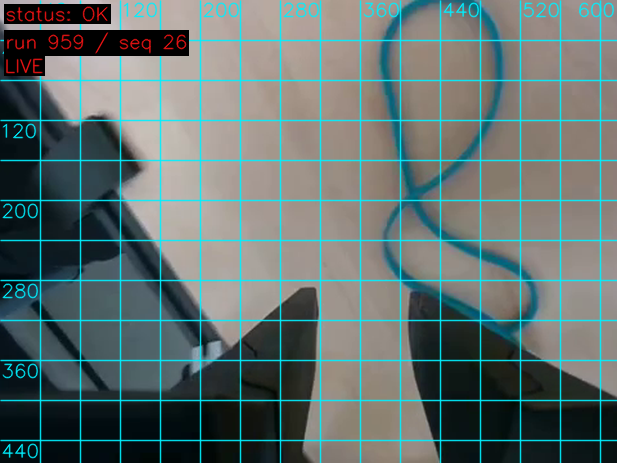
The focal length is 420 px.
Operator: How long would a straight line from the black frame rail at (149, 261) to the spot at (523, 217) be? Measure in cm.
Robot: 14.4cm
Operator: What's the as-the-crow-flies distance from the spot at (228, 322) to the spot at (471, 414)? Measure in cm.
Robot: 12.5cm
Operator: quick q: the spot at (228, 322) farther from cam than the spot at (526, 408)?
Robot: yes
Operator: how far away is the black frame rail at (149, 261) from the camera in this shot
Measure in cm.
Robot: 17.9cm
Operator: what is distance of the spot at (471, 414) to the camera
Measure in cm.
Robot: 6.9cm
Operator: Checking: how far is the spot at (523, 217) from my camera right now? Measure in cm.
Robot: 11.6cm
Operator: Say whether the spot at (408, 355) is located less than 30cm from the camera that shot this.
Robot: yes
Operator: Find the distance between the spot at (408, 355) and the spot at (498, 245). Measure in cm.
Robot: 5.4cm
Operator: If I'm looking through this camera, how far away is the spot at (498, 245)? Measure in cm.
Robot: 12.2cm
